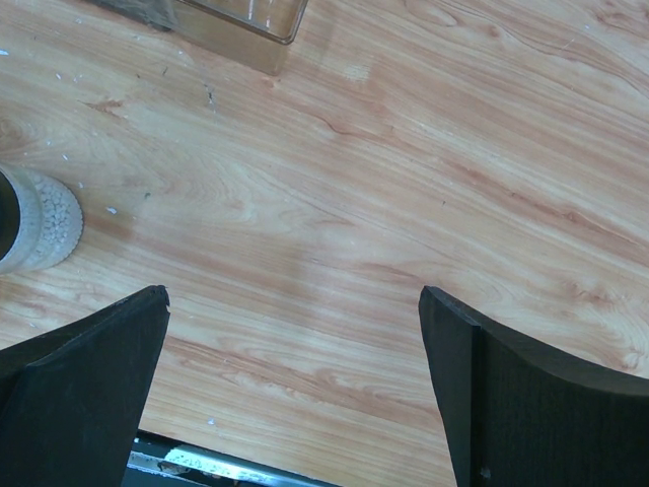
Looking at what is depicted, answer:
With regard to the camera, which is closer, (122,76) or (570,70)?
(122,76)

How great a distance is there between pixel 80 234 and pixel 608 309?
0.41m

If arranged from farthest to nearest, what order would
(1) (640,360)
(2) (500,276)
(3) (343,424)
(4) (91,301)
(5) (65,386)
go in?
(1) (640,360)
(2) (500,276)
(3) (343,424)
(4) (91,301)
(5) (65,386)

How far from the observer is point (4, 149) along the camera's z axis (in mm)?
279

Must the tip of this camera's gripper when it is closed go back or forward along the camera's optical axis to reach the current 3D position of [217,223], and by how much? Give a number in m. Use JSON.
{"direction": "forward", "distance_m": 0.157}

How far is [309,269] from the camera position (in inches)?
12.55

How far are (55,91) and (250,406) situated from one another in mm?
256

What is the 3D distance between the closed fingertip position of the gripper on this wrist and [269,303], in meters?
0.17

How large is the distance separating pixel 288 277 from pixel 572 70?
28.2 cm

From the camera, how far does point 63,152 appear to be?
0.939ft

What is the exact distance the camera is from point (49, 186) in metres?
0.26

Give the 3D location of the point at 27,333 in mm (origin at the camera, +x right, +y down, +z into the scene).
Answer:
(-199, 60, 284)

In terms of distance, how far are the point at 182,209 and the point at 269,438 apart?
0.18m

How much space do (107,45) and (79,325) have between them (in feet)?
0.85

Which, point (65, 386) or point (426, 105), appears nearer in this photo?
point (65, 386)

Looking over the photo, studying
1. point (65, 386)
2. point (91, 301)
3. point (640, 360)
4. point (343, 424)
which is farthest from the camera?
point (640, 360)

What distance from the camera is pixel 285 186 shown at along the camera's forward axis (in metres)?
0.31

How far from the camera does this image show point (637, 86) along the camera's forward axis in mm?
366

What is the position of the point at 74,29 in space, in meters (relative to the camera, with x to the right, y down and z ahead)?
(-0.169, -0.145, 0.286)

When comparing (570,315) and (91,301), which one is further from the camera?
(570,315)

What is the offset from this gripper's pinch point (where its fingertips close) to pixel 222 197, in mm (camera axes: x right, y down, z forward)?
(-61, -51, 157)

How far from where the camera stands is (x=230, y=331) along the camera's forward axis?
0.31m

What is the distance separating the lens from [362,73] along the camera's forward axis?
0.32m

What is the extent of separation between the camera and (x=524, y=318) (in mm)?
351

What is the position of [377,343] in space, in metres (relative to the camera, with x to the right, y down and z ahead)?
(0.040, 0.075, 0.329)

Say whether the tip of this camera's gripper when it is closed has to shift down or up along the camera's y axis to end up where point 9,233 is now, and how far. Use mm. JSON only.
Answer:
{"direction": "up", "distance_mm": 23}

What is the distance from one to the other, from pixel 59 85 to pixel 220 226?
143 millimetres
